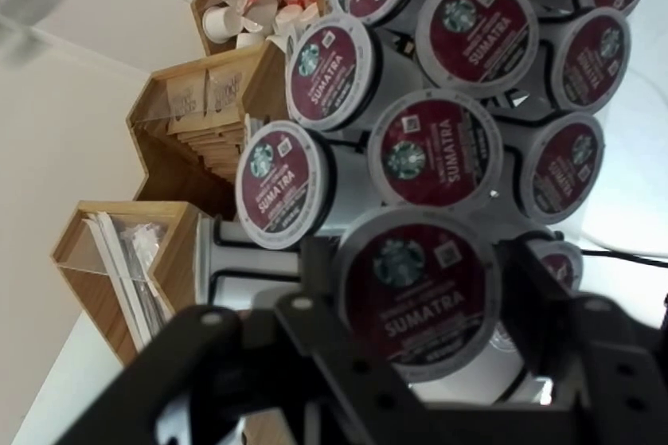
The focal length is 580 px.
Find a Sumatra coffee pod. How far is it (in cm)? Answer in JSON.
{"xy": [416, 270], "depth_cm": 15.0}
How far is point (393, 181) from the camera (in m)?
0.197
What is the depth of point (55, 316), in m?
0.563
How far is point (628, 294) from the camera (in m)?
0.904
